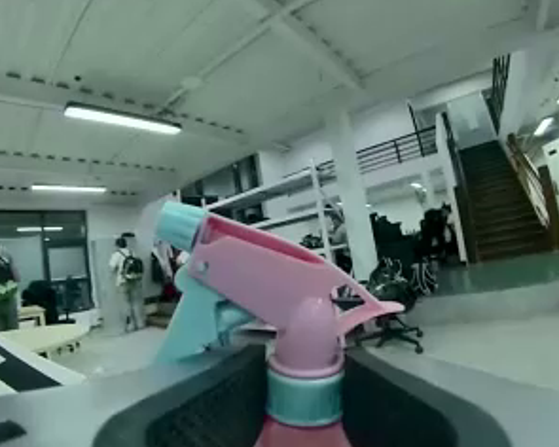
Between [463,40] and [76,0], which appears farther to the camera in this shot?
[463,40]

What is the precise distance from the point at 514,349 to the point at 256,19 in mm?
3222

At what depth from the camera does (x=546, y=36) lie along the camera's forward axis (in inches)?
69.16

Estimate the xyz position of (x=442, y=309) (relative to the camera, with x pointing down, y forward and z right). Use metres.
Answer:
(0.905, 2.622, 1.659)

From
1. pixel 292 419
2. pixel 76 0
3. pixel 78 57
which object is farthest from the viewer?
pixel 78 57

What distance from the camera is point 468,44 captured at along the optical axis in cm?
216.1

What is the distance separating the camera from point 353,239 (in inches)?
116.93

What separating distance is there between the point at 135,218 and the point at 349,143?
13.270ft

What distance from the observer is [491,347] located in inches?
73.24

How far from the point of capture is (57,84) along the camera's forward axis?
6.949ft

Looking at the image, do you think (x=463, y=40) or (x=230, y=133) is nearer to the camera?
(x=463, y=40)

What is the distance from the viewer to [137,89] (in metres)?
2.50

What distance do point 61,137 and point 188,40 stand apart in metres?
2.16

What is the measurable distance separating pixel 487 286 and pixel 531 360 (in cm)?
121.2

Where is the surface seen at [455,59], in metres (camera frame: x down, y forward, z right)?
(-1.611, 2.263, 1.716)

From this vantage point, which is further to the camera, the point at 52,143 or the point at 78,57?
the point at 52,143

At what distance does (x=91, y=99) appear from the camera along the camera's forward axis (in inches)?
94.63

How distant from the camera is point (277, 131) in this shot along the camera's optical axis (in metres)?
3.50

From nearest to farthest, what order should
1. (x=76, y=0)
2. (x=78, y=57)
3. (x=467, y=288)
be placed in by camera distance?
(x=76, y=0)
(x=78, y=57)
(x=467, y=288)

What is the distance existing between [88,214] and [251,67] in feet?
12.71

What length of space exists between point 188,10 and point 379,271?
267.4 centimetres

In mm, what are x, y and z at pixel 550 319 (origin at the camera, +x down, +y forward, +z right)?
(895, 1876, 2398)

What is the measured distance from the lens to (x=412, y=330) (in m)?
2.41
